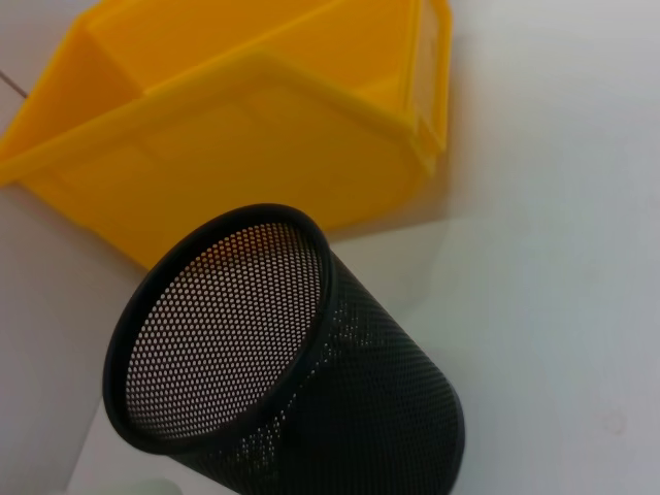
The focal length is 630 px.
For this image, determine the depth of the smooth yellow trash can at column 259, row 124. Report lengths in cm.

26.7 centimetres

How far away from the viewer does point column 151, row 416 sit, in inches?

7.6 inches

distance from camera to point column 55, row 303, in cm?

34.7 centimetres

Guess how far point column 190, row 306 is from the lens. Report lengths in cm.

22.1 centimetres

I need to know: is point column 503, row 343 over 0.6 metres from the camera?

Nope

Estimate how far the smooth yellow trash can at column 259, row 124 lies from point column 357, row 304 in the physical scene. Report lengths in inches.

4.6 inches

